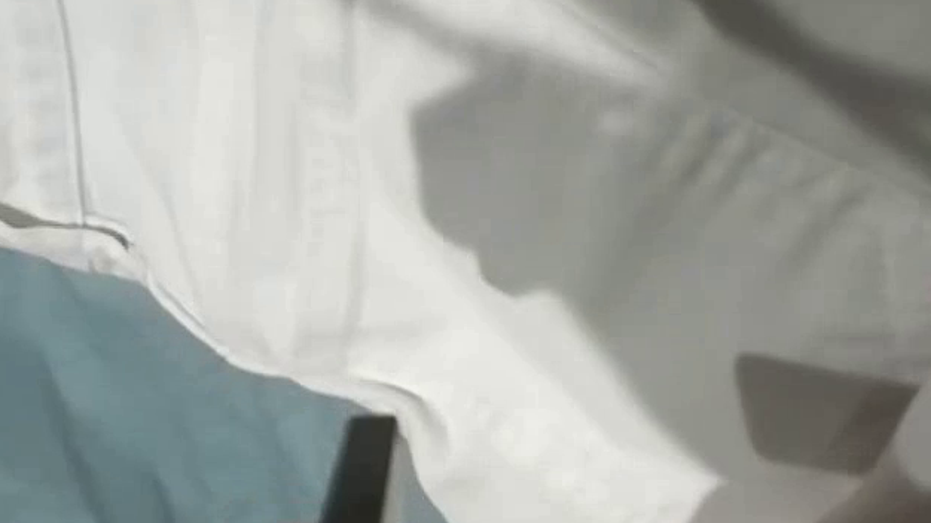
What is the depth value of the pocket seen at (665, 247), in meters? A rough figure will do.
0.25 meters

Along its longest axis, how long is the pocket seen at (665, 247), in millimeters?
156 millimeters

